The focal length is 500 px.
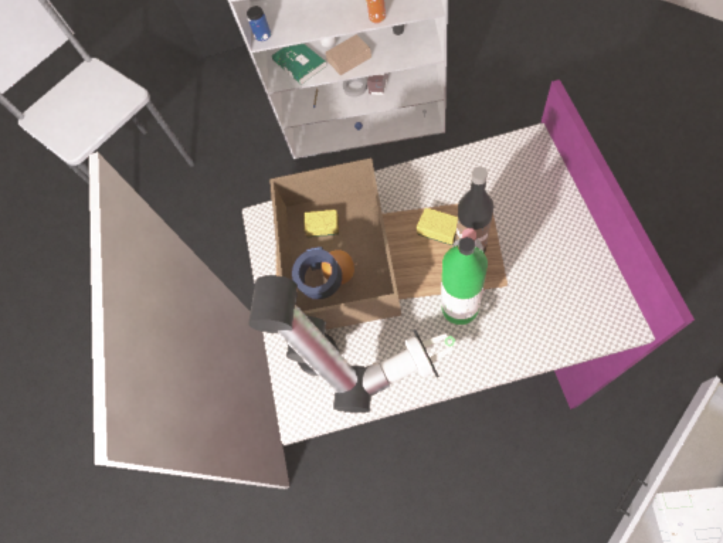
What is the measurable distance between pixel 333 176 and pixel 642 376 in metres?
1.372

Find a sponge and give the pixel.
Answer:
[321, 223]

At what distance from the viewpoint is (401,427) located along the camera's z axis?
6.075 feet

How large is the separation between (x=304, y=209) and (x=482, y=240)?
1.618 feet

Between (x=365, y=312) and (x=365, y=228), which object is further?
(x=365, y=228)

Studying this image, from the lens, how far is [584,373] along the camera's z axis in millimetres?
1562

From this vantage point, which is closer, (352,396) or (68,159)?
(352,396)

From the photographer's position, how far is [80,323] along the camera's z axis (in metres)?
2.243

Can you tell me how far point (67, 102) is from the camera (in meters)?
2.185

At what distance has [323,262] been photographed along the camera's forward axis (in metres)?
1.205

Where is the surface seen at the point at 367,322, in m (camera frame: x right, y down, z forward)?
(0.015, 0.123, 1.202)

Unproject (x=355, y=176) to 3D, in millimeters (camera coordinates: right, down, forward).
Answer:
(-16, -244, 1304)

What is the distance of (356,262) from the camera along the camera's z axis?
127.3 centimetres

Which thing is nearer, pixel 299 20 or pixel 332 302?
pixel 332 302

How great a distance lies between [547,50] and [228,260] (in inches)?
73.96

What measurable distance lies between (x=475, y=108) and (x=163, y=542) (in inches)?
89.74

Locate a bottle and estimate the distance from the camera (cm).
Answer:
(462, 281), 95.5 cm

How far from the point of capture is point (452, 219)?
1247 mm

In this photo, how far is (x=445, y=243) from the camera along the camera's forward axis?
1258 mm
